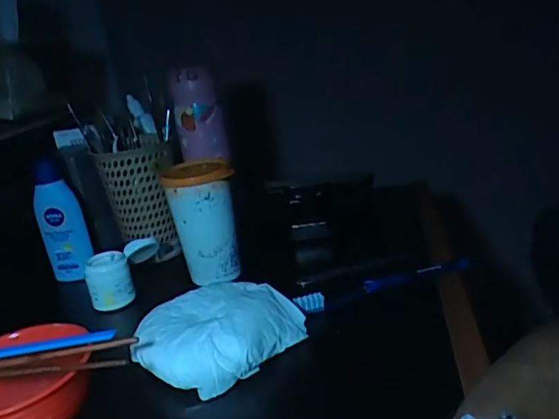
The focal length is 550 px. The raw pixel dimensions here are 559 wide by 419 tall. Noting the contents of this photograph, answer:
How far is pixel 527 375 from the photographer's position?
28.2 centimetres

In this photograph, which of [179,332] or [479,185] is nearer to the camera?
[179,332]

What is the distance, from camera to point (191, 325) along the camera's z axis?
43.6cm

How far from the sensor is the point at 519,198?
45.35 inches

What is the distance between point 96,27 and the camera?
1044 mm

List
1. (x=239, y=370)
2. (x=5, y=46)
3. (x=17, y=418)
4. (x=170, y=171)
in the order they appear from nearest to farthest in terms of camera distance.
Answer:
(x=17, y=418)
(x=239, y=370)
(x=170, y=171)
(x=5, y=46)

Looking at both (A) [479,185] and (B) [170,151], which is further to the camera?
(A) [479,185]

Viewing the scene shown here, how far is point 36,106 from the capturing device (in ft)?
2.323

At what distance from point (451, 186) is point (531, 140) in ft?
0.535

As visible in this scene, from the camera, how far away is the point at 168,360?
424 mm

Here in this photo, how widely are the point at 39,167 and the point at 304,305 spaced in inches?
13.65

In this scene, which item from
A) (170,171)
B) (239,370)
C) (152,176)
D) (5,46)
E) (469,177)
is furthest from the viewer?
(469,177)

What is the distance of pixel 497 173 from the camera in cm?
104.5

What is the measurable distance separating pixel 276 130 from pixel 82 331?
22.87 inches

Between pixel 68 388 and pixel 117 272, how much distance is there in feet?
0.649

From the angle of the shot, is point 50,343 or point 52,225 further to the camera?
point 52,225

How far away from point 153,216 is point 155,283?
8.0 centimetres

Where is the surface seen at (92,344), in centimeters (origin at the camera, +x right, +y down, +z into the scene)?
(-13.8, 10.0, 41.0)

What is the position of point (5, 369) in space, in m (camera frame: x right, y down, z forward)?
(-0.193, 0.113, 0.394)

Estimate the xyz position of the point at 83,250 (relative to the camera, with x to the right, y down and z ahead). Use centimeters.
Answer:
(-22.8, 4.8, 64.8)

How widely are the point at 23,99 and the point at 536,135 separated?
84.1cm

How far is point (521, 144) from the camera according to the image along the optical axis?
0.986 metres

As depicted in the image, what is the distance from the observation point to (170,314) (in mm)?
472
